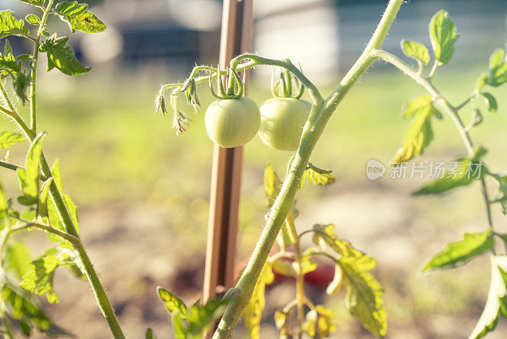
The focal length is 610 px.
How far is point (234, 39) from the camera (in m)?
0.614
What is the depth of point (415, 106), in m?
0.450
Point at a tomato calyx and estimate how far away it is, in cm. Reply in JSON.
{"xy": [231, 84], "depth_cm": 44.0}
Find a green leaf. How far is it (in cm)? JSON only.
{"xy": [457, 174], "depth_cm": 37.3}
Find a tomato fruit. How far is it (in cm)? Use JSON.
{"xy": [232, 121], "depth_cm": 43.2}
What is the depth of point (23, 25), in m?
0.421
